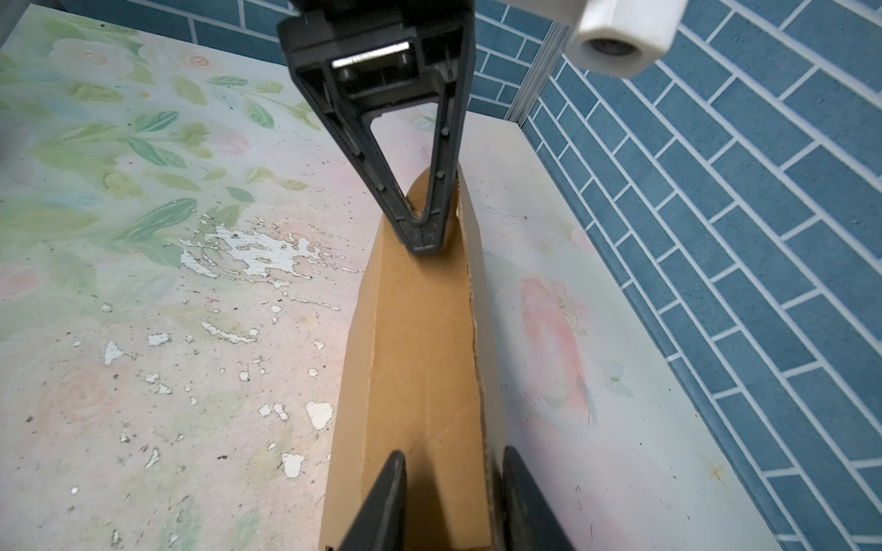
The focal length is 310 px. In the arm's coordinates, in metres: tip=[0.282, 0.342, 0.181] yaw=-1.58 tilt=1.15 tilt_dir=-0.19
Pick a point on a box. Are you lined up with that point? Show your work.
Box: pixel (421, 404)
Going straight down, the gripper lands at: (430, 473)
Error right in the picture ~ -0.003 m
Error up in the picture ~ 0.022 m
Picture right, in the arm's axes = (cos(yaw), sin(yaw)) = (cos(-1.58), sin(-1.58)) = (-0.009, -1.000)
Picture up, in the arm's axes = (-sin(yaw), cos(yaw)) = (1.000, -0.009)
Move = error right * picture right + error up * picture up = -0.003 * (-0.009, -1.000) + 0.022 * (1.000, -0.009) = (0.022, 0.003) m
Target = tip + move = (0.282, 0.342) + (0.022, 0.003) = (0.304, 0.345) m
Distance to move = sqrt(0.022**2 + 0.003**2) = 0.022 m
Lined up (within 0.02 m)? 0.022 >= 0.02, so no
